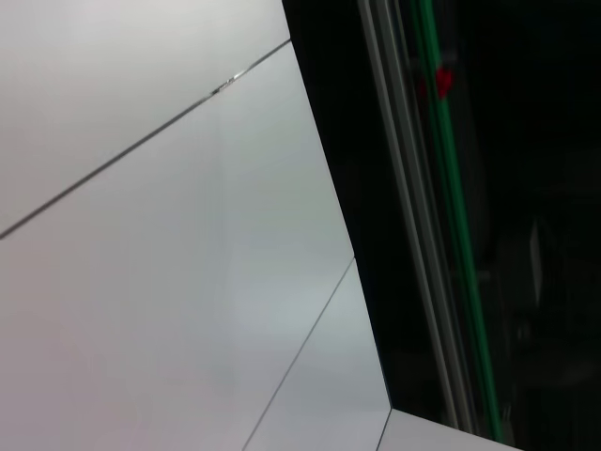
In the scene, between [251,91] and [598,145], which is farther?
[598,145]

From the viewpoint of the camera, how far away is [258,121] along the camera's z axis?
0.793 m

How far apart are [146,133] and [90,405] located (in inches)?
11.03

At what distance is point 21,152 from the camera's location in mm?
493

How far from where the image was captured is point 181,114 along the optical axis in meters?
0.661

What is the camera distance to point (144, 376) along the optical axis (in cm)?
61.9

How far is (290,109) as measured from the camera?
34.01 inches

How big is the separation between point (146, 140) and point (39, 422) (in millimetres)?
292

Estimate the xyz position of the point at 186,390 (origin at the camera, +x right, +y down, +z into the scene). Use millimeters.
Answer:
(-127, 191, 677)

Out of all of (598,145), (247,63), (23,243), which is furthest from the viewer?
(598,145)

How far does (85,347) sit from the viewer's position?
0.552m

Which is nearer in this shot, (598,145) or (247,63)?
(247,63)

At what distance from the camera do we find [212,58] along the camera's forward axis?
0.708m

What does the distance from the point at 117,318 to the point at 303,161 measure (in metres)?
0.421

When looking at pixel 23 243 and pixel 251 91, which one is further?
pixel 251 91

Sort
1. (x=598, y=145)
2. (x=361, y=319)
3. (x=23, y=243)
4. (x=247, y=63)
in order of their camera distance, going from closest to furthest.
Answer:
(x=23, y=243)
(x=247, y=63)
(x=361, y=319)
(x=598, y=145)

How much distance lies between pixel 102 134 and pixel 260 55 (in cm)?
31.0

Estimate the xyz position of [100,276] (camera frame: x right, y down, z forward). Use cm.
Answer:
(-19.0, 4.8, 56.4)

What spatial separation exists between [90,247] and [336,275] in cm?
53.7

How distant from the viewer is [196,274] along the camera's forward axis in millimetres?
687

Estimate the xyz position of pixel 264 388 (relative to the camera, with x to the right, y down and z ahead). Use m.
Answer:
(-0.043, 0.230, 0.821)

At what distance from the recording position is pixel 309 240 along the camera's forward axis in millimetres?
925

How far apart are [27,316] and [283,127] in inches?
18.42
